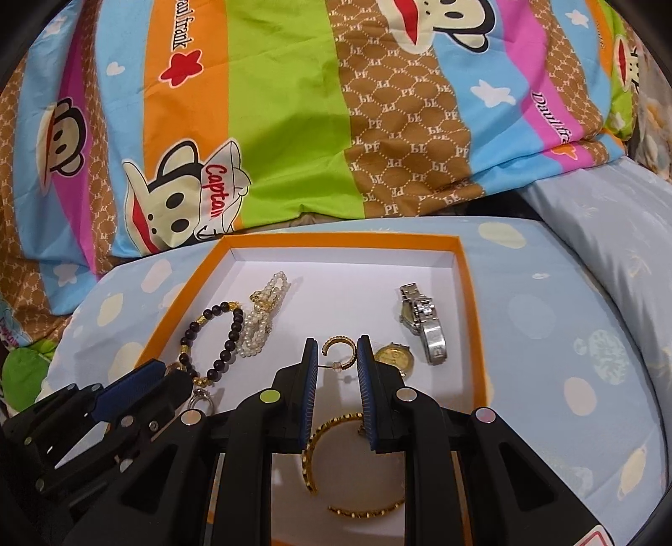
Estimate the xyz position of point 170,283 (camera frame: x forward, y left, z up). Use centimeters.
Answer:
(23.8, 17.8, -0.1)

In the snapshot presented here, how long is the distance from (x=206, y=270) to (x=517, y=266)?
27.2 cm

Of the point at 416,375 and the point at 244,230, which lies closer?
the point at 416,375

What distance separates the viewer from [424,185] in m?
0.28

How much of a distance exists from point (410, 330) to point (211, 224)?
10.41 inches

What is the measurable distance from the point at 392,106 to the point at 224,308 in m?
0.29

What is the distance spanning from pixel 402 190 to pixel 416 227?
6.4 cm

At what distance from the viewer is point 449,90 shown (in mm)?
240

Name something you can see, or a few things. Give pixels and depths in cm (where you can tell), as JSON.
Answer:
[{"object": "pale blue pillow", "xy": [608, 219]}, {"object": "silver watch", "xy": [422, 321], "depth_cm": 15.0}, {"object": "gold watch", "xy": [395, 355], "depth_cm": 14.2}, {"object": "gold bangle", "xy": [318, 470]}]

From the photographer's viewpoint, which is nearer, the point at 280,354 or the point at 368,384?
the point at 368,384

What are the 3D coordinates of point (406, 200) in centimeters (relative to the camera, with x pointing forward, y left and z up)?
(28.1, -7.9, 9.4)

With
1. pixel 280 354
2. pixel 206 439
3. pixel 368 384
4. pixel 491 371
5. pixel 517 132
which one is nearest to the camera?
pixel 206 439

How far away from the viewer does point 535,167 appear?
23.1 centimetres

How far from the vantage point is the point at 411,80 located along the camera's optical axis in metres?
0.24

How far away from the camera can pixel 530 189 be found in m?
0.23

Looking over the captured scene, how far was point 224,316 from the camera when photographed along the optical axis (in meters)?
0.20

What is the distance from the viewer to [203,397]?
0.14 metres

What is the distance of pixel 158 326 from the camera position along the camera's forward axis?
0.15m
